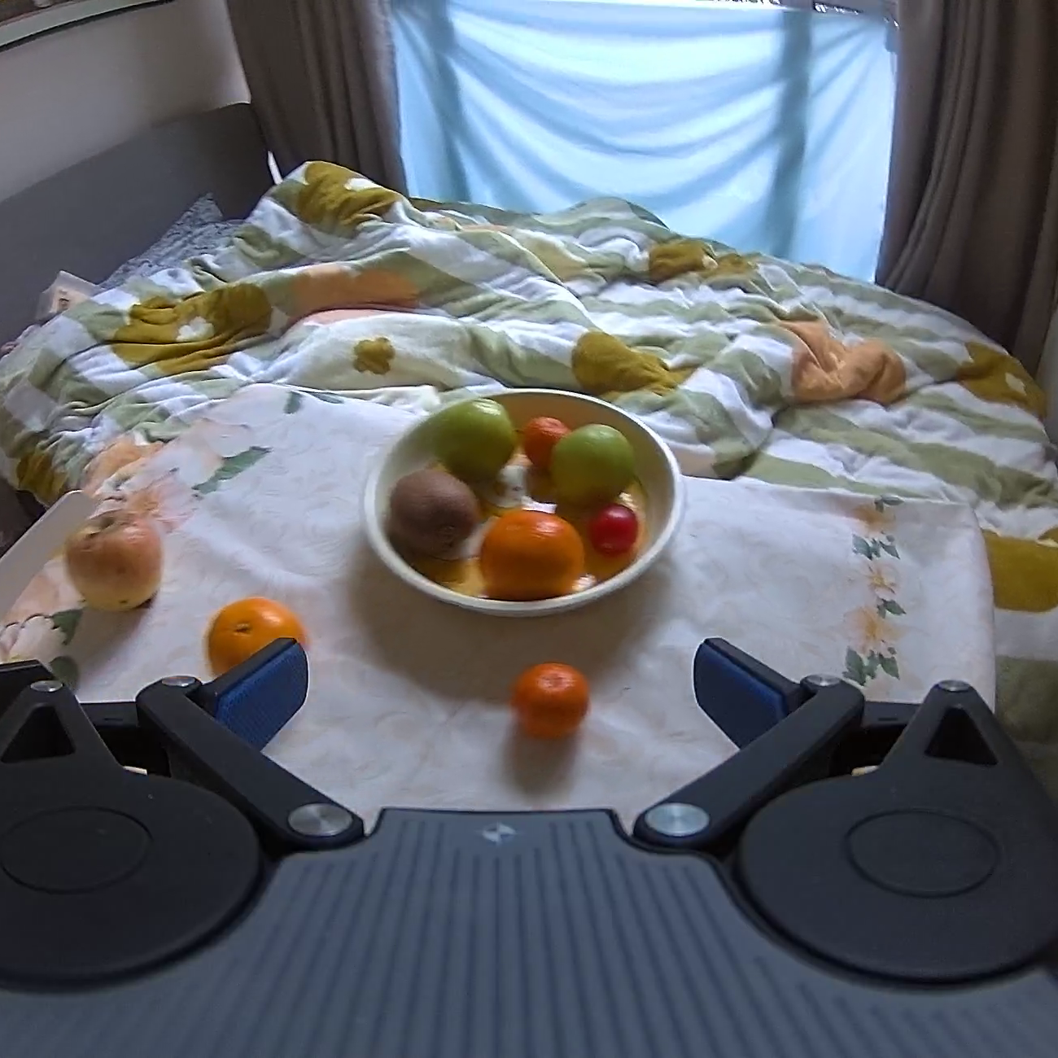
**If the cherry tomato near (611, 531) and the kiwi were each laid flat in a case, which would need the shorter case, the kiwi or the cherry tomato near (611, 531)?**
The cherry tomato

**Suppose a coordinate system puts the cherry tomato near (611, 531) at a higher x than the kiwi. Toward which image side, right or left, does x increase?**
Right

**Working leftmost-first in the camera view, which should be grasped before the other, the cherry tomato near (611, 531) or the kiwi?**
The kiwi

**Is the arm more likely to bump nearby things while moving the cherry tomato near (611, 531) than while moving the kiwi?**
No

